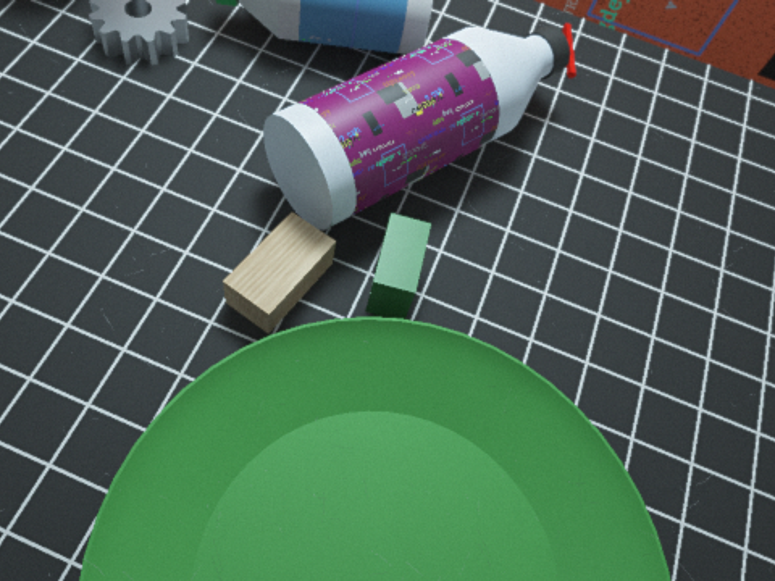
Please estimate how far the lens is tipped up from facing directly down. 30°
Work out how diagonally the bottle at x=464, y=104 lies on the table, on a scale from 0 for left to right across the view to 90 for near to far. 37°
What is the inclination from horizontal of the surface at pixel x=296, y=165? 90°
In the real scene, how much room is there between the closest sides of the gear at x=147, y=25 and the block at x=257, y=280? 152 millimeters
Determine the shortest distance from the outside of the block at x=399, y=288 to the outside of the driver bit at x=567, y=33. 188 millimeters
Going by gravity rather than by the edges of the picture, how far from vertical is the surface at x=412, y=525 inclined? 90°
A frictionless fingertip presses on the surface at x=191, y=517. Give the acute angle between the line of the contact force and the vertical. 24°
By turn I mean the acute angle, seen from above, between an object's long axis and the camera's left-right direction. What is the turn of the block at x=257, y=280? 55°
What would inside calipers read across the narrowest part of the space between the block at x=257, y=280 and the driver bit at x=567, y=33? 226 millimeters
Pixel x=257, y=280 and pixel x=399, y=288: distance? 72 millimeters
